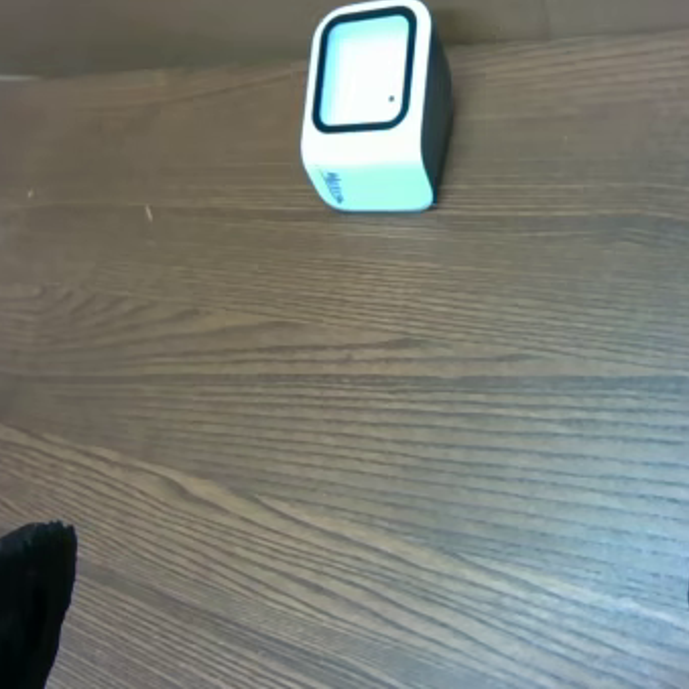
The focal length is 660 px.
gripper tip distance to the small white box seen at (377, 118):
37.8 cm
